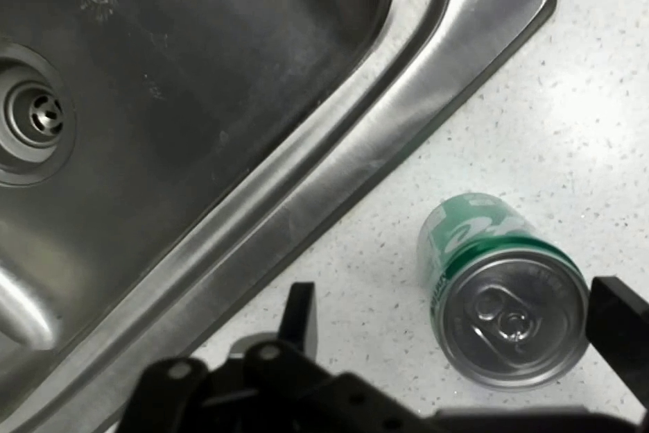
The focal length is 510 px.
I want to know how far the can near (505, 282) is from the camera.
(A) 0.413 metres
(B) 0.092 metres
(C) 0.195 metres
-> C
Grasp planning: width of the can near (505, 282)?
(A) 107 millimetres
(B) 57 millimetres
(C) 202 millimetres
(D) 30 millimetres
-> B
